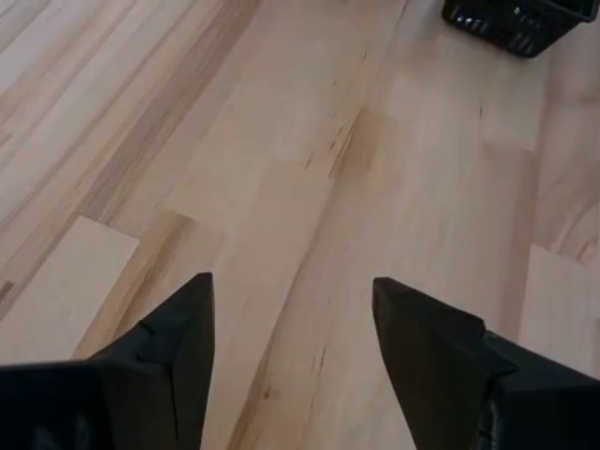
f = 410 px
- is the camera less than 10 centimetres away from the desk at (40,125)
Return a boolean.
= False
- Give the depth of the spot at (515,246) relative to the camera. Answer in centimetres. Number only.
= 27.7
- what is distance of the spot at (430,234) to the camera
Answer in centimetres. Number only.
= 27.1
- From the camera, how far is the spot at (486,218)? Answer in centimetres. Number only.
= 28.3
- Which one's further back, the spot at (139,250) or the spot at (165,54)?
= spot at (165,54)
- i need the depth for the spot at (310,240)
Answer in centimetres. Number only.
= 25.5
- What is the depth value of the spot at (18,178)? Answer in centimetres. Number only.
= 24.0
